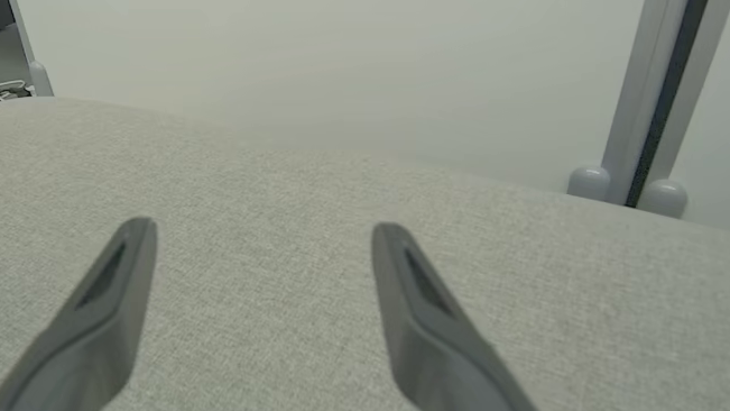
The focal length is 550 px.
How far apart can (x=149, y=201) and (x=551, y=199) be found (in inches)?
10.38

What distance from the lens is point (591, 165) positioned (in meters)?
0.641

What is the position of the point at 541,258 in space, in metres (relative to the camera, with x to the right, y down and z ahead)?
(0.092, 0.028, 0.311)

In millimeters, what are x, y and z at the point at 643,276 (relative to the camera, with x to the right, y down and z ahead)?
(139, 36, 303)

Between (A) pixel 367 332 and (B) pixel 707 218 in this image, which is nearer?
(A) pixel 367 332

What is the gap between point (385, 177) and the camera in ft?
1.287

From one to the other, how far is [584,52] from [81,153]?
48.9cm

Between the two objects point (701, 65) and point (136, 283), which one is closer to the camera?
point (136, 283)

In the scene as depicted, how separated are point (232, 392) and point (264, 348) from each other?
2.6cm

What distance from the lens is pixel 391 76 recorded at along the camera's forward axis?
685mm

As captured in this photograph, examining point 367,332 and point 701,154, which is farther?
point 701,154

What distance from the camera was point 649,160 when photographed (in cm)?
62.7

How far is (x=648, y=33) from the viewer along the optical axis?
0.560 meters

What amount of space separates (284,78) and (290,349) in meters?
0.572

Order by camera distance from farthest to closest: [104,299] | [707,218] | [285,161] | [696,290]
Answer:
[707,218]
[285,161]
[696,290]
[104,299]

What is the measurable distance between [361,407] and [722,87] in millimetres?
508

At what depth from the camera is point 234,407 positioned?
216mm

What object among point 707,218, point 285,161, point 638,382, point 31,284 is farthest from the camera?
point 707,218

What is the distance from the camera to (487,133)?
2.199 feet

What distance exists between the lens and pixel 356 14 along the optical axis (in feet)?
2.174

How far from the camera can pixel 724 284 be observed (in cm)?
30.3

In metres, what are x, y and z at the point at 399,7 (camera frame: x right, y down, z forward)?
(0.038, -0.226, 0.637)

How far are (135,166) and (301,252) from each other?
0.171 meters
